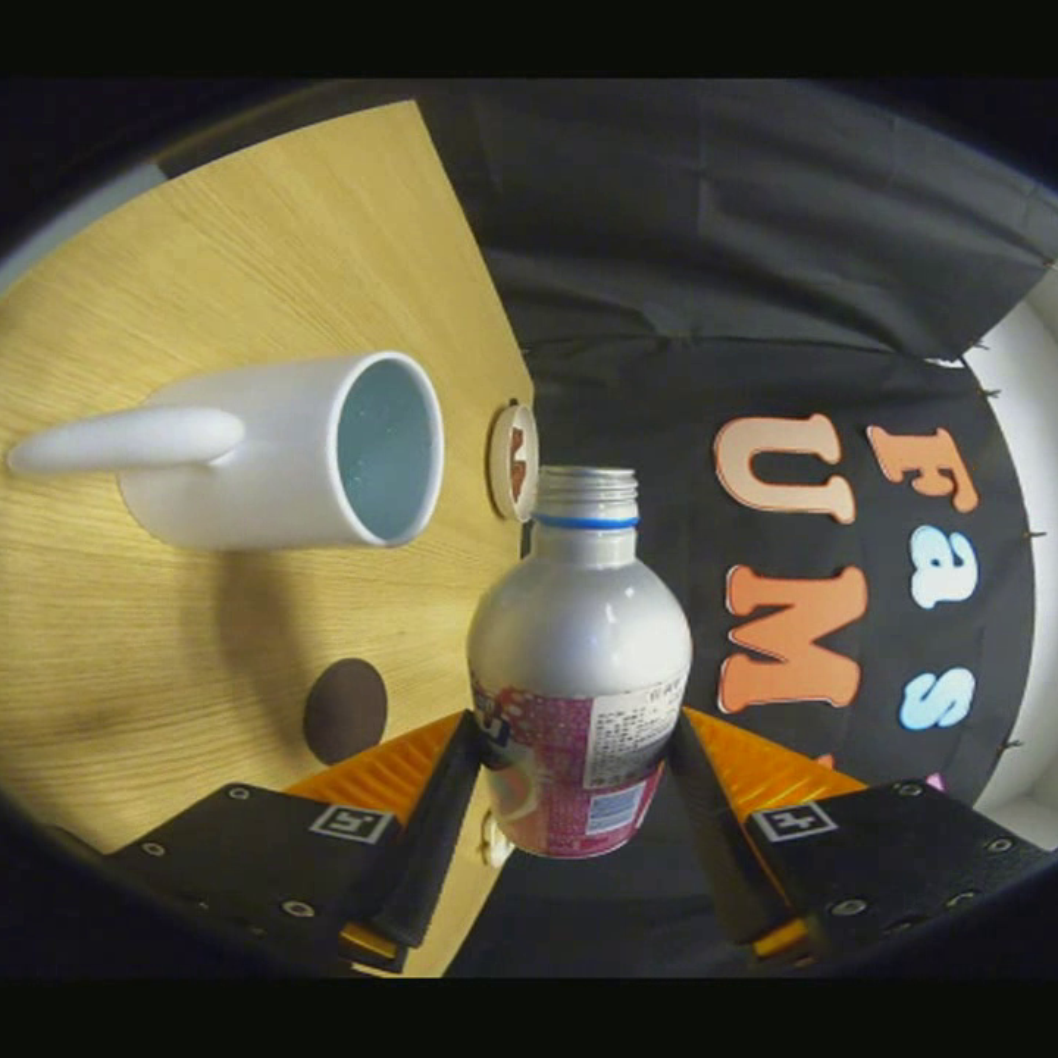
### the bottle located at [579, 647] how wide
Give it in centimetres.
6 centimetres

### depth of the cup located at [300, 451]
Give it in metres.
0.09 metres

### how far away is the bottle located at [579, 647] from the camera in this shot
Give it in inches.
4 inches

